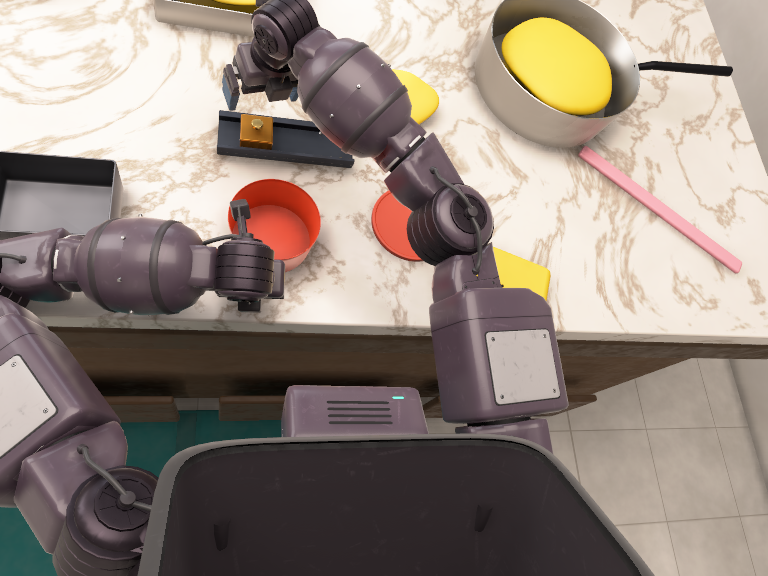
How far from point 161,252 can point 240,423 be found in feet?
3.462

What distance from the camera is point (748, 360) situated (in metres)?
2.123

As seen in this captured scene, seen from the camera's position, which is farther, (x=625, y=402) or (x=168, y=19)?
(x=625, y=402)

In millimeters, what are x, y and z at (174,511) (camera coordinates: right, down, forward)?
(-156, 167, 424)

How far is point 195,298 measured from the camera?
28.85 inches

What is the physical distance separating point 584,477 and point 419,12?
4.876ft

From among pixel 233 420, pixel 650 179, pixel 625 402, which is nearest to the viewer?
pixel 650 179

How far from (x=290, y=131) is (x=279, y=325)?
1.194ft

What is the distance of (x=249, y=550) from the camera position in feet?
1.696

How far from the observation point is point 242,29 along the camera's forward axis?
3.576 feet

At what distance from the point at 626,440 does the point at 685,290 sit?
979 mm

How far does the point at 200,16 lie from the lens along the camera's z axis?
3.467ft

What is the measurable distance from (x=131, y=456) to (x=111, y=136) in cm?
93.8

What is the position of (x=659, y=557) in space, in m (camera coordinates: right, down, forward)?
(0.883, 0.864, 1.825)

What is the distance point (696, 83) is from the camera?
142.2cm

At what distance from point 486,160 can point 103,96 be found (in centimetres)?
71.2

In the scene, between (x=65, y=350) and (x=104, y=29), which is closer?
(x=65, y=350)

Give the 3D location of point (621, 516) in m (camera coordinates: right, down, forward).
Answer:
(0.770, 0.740, 1.845)

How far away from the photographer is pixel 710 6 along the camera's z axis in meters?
2.373

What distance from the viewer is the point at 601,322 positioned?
3.510 feet

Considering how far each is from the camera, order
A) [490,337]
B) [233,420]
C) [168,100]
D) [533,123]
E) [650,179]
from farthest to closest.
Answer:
[233,420]
[650,179]
[533,123]
[168,100]
[490,337]

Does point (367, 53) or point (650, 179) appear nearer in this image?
point (367, 53)

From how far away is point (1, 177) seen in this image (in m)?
0.858
